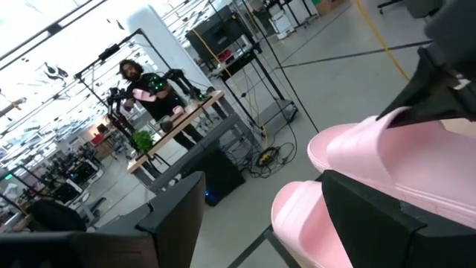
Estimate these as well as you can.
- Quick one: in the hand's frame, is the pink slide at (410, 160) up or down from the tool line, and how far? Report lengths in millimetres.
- 56mm down.
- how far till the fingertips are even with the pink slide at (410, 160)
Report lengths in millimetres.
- 136mm.
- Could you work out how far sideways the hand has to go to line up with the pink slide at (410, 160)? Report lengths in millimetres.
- 173mm to the right.
